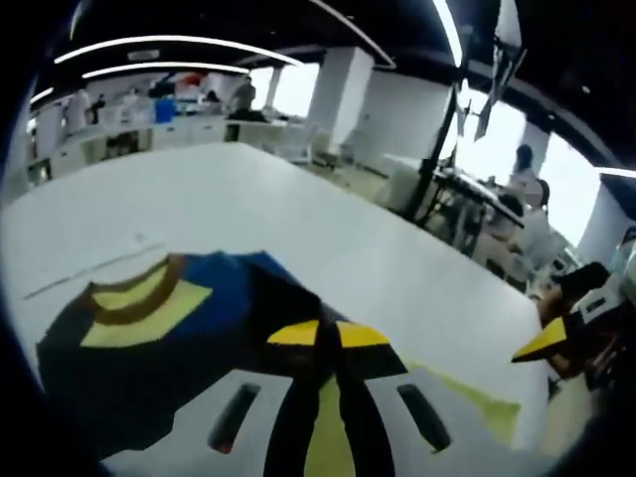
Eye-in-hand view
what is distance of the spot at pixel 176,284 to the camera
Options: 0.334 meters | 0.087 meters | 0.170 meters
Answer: 0.170 meters
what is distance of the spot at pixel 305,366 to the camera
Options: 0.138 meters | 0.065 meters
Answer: 0.065 meters
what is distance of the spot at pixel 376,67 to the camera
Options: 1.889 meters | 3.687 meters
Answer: 3.687 meters
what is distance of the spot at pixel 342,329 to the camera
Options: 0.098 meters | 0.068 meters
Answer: 0.098 meters
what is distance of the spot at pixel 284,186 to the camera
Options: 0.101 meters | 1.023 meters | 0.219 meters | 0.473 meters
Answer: 0.473 meters
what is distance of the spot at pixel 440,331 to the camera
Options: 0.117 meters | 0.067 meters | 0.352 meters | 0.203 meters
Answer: 0.203 meters
